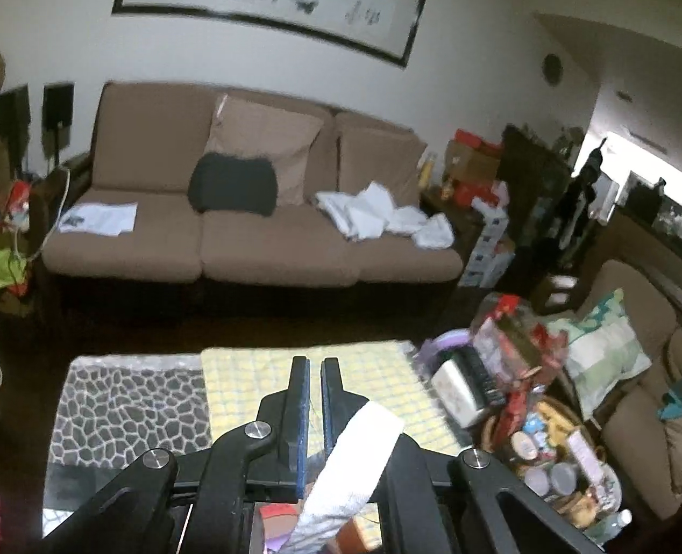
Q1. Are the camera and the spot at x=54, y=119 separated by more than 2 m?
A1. no

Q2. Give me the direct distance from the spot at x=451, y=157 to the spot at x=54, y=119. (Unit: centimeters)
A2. 256.7 cm

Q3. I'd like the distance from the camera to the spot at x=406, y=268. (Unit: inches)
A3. 60.6 in

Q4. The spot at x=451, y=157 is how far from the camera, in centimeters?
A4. 226.3 cm

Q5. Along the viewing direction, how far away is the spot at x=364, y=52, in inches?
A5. 65.2 in

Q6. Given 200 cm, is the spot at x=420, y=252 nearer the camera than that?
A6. yes

